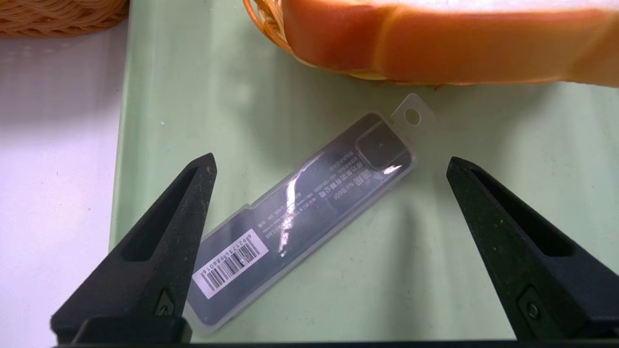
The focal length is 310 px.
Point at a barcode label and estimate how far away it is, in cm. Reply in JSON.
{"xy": [248, 249], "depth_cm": 14.2}
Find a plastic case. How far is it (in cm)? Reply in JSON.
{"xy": [269, 236], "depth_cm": 14.3}
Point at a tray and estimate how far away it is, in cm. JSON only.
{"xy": [224, 98], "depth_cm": 17.2}
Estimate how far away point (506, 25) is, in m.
0.084
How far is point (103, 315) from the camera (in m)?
0.061
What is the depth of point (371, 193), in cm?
14.4
